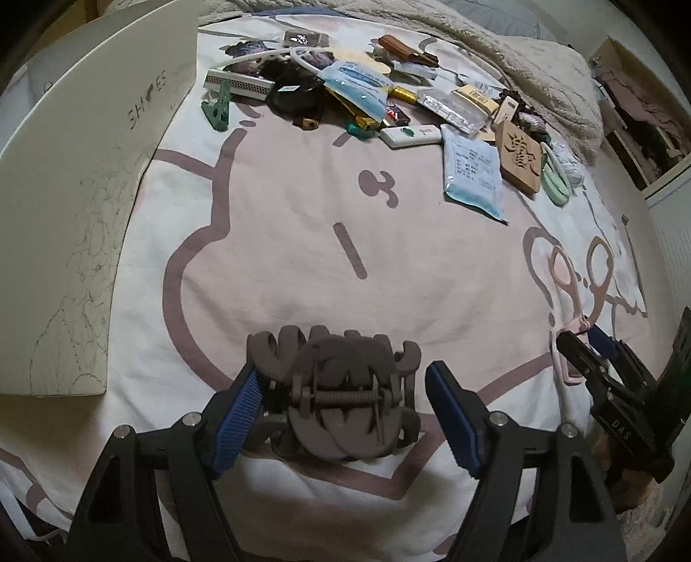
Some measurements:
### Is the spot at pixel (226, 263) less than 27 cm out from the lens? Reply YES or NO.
YES.

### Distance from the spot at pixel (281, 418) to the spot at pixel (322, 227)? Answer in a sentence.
A straight line from the spot at pixel (322, 227) to the spot at pixel (281, 418) would be 10.9 cm long.

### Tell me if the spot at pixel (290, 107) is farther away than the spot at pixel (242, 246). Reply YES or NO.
YES.

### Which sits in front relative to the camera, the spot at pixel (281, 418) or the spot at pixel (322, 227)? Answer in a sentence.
Looking at the spot at pixel (281, 418) and the spot at pixel (322, 227), what sits nearer the lens is the spot at pixel (281, 418).

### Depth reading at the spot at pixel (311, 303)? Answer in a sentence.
The camera is separated from the spot at pixel (311, 303) by 13.9 cm.

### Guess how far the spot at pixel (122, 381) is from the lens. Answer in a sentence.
The spot at pixel (122, 381) appears at a camera distance of 9.9 cm.

